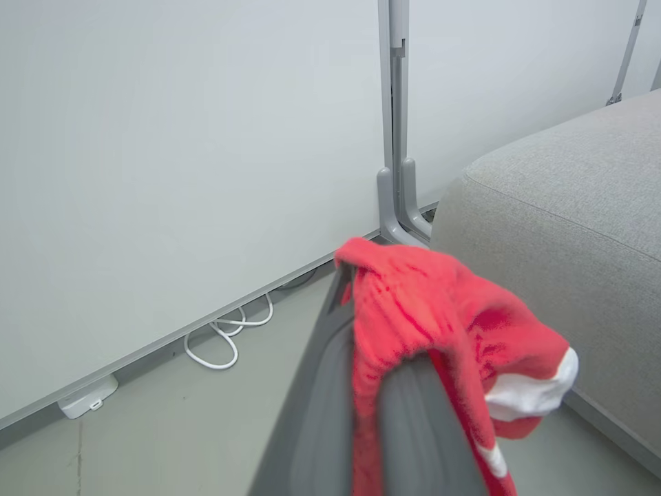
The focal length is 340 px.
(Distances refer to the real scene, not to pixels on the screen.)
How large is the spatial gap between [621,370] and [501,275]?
0.178 meters

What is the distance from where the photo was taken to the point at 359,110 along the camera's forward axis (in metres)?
0.673

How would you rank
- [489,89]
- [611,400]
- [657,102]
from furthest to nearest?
[489,89] > [657,102] > [611,400]

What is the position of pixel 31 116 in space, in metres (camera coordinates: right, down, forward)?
(-0.372, -0.164, 0.439)

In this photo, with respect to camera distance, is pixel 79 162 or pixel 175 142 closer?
pixel 79 162

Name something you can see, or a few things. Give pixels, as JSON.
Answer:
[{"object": "garment", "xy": [428, 311]}]

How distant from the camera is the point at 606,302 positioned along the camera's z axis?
336 mm

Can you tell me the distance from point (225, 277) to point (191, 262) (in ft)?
0.253

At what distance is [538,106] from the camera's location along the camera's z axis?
0.950m

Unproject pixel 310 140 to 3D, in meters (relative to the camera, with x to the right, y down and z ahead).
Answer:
(-0.038, -0.208, 0.650)

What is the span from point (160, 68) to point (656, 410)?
0.753 meters

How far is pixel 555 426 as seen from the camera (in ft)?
1.615

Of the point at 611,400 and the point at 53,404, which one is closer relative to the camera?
the point at 611,400

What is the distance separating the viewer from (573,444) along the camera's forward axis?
1.531ft

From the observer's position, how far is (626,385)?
342 millimetres

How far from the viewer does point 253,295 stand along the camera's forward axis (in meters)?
0.750

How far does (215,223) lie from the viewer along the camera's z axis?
0.632 m

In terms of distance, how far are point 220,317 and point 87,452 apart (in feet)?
1.043
